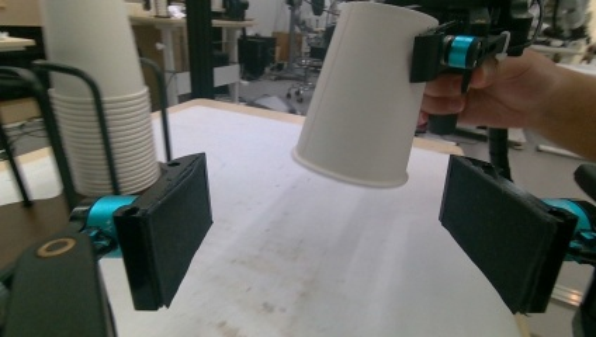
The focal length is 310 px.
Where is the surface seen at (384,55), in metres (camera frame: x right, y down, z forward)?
(0.043, -0.056, 0.151)

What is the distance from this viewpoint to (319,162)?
0.562ft

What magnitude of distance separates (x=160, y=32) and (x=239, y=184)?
2.390 meters

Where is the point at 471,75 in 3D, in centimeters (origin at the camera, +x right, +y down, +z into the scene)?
(11.1, -6.0, 19.5)

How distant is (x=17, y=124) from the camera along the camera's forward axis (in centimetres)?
211.5

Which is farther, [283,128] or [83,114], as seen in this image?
[283,128]

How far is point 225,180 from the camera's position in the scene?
1.171ft

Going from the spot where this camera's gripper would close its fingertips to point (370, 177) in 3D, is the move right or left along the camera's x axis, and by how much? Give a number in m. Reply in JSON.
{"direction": "right", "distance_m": 0.029}

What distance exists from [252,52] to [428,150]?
11.290 feet

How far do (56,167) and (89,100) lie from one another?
0.059 meters

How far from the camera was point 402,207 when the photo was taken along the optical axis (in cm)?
33.6

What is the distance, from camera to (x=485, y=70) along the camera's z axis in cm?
19.1

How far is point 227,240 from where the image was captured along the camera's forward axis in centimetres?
26.4

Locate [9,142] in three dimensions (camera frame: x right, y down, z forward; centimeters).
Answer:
(-23.4, -2.1, 24.5)

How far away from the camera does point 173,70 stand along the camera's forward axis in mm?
2154

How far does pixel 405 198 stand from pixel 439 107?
140mm

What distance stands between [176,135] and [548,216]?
47.7 cm

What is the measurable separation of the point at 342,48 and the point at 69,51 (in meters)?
0.218

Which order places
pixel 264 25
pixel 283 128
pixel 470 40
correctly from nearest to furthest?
pixel 470 40, pixel 283 128, pixel 264 25

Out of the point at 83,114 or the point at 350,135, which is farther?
the point at 83,114

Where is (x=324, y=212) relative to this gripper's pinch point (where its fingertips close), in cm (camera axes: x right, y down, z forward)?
(1.7, 3.8, 20.0)

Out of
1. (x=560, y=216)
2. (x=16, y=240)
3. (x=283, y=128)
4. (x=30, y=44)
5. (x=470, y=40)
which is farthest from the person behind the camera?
(x=30, y=44)

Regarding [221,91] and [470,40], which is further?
[221,91]

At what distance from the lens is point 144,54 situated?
2329 millimetres

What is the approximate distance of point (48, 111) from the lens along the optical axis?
8.18 inches

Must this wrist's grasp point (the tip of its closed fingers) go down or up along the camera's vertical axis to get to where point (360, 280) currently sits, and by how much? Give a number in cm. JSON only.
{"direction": "down", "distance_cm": 7.9}

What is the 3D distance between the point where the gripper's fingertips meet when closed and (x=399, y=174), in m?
0.075
